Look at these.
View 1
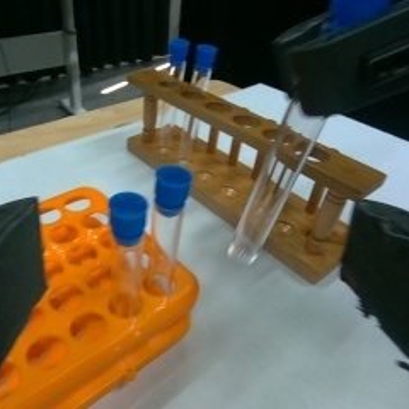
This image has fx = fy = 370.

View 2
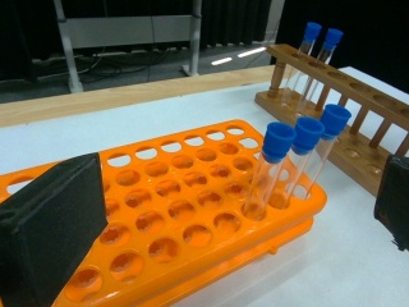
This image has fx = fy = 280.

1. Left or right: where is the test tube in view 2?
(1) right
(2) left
1
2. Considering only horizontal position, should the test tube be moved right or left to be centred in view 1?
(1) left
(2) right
2
